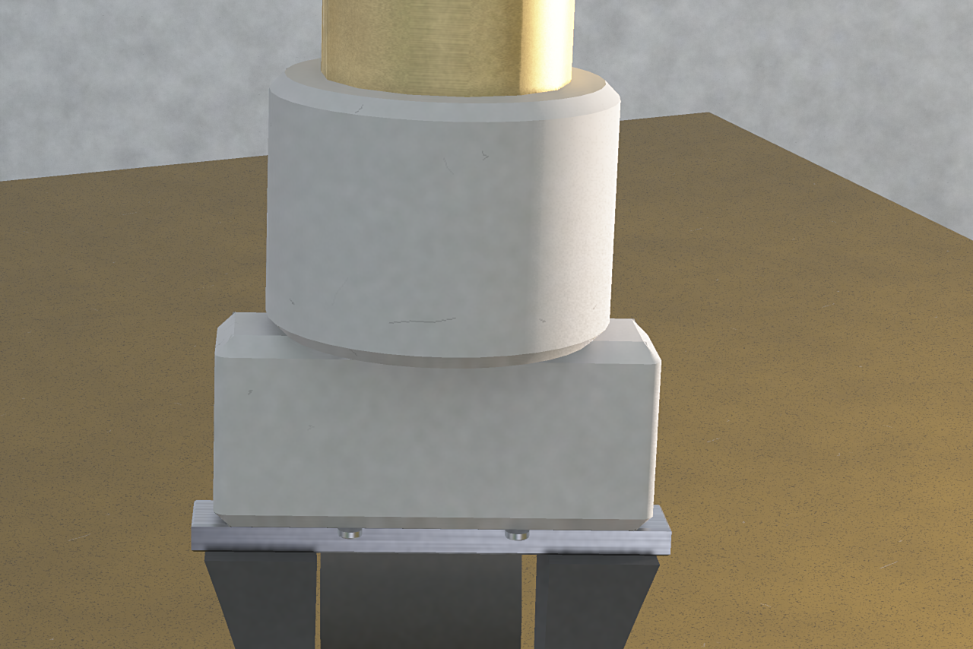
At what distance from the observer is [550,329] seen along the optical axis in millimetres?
486

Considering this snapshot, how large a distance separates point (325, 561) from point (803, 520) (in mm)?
466

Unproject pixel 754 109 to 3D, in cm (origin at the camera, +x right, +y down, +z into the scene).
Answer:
(41.9, -33.7, 395.6)

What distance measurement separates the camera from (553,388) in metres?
0.505

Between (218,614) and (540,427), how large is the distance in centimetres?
68.8

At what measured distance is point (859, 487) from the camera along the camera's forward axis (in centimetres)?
132.6

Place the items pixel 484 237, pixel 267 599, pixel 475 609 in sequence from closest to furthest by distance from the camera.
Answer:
pixel 484 237, pixel 267 599, pixel 475 609

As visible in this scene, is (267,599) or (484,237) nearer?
(484,237)

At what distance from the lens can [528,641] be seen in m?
1.150

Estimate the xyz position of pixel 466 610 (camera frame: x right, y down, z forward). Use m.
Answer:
(-0.007, 0.098, 0.871)

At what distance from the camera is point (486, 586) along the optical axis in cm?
87.0

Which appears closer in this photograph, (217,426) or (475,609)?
(217,426)

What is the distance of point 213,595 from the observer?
46.89 inches

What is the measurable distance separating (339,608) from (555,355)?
39.5 cm

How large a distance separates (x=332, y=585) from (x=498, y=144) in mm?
421

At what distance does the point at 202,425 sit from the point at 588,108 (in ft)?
3.073

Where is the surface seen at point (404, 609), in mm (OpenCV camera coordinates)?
(-28, 98, 871)

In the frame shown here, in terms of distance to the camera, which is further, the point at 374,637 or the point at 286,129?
the point at 374,637

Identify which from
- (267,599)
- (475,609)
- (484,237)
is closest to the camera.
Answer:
(484,237)

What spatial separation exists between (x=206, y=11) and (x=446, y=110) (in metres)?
3.517

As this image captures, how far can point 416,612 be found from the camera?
0.871 meters

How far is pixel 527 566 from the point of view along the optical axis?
4.025 ft

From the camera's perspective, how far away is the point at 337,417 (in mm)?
503
